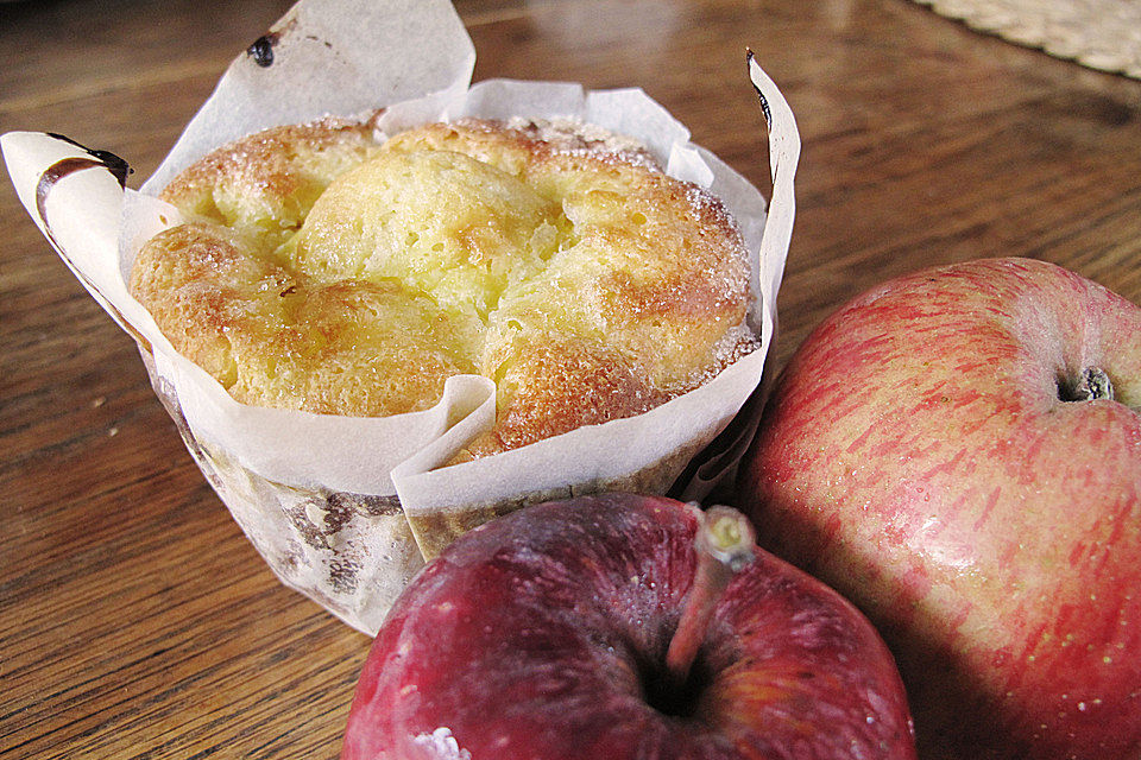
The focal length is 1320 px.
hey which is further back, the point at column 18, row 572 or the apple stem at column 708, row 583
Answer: The point at column 18, row 572.
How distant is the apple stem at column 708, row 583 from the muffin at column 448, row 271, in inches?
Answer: 2.6 inches.
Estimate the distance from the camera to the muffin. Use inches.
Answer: 7.0 inches.
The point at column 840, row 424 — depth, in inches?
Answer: 6.4 inches.
